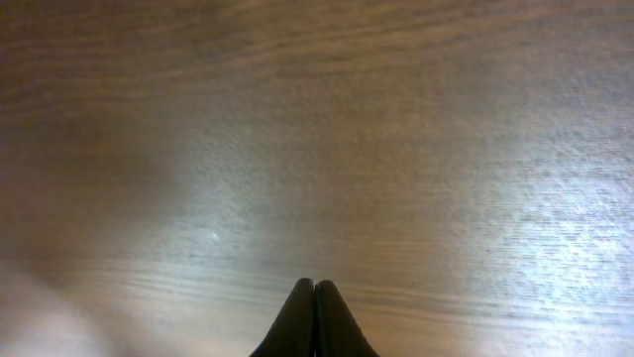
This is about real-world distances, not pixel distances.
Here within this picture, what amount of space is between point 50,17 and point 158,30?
66 millimetres

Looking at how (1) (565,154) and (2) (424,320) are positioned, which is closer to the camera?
(1) (565,154)

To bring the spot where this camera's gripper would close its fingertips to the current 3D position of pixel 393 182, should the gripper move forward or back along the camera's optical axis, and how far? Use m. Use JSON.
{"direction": "forward", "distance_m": 0.074}

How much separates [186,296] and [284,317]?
24.6cm

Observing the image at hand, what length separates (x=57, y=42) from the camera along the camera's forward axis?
0.585 feet

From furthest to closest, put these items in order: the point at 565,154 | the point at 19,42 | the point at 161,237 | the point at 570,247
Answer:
1. the point at 161,237
2. the point at 19,42
3. the point at 570,247
4. the point at 565,154

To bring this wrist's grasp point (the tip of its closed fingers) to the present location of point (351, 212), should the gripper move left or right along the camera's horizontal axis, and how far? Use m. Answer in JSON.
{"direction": "right", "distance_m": 0.022}

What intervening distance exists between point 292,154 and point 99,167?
0.481 feet

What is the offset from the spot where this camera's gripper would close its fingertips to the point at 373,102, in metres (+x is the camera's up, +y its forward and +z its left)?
(0.070, 0.055, -0.028)

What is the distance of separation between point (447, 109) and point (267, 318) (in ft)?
0.703

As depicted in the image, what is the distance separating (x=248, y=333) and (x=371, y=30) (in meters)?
0.264

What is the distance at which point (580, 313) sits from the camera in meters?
0.180

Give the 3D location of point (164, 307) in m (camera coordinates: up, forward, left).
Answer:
(-0.123, 0.300, 0.140)

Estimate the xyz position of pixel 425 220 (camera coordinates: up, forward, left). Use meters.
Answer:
(-0.024, 0.175, -0.061)

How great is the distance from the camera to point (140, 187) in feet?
0.732

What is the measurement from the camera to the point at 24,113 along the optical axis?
0.215 meters

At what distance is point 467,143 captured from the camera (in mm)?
148

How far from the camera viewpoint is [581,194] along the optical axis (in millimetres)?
146

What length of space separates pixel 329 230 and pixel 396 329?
97mm

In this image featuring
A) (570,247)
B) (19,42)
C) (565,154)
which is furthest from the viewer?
(19,42)

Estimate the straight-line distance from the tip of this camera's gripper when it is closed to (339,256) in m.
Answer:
0.114

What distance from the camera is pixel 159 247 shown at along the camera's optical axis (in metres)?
0.253

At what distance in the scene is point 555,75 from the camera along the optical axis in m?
0.125

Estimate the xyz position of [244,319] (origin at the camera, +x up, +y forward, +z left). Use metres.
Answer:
(-0.122, 0.275, 0.060)

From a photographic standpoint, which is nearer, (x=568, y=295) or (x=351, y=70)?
(x=351, y=70)

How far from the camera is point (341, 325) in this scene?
0.065 metres
